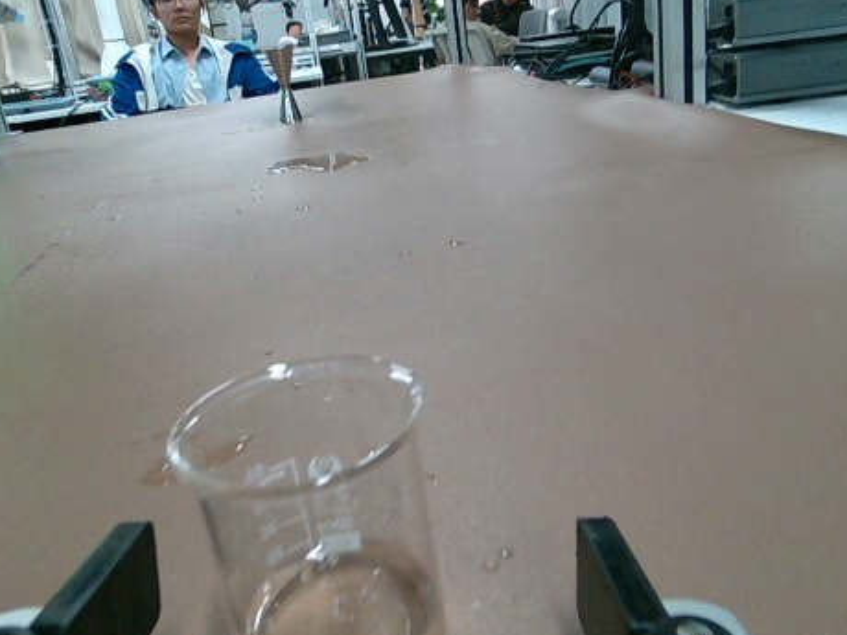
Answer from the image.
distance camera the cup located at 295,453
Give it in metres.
0.22 metres

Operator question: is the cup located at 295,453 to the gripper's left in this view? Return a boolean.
true

